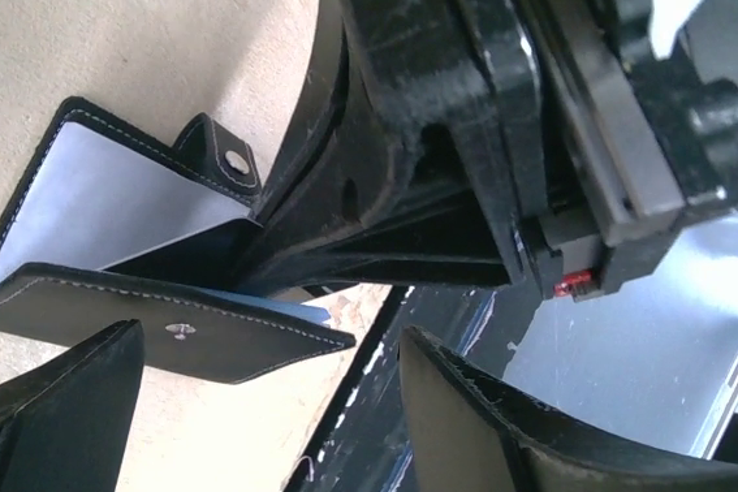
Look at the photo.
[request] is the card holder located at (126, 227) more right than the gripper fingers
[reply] no
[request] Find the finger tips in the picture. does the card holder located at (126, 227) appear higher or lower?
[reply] The card holder located at (126, 227) is higher in the picture.
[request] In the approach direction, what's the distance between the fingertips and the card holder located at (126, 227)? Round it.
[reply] 6 cm along the approach axis.
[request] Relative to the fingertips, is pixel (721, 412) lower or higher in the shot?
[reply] In the shot, pixel (721, 412) appears lower than the fingertips.
